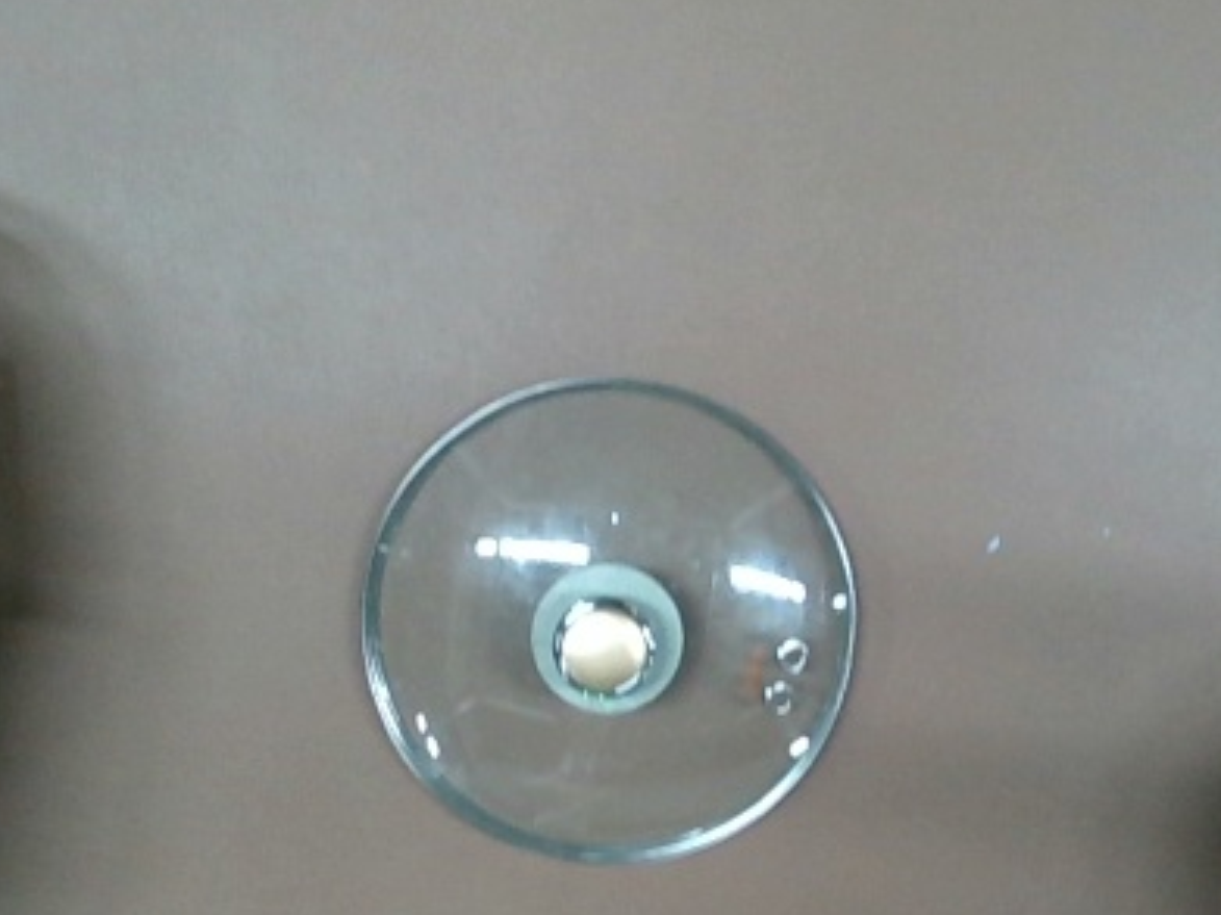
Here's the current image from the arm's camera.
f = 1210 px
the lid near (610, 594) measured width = 24.0 cm
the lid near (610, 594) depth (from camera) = 54.1 cm
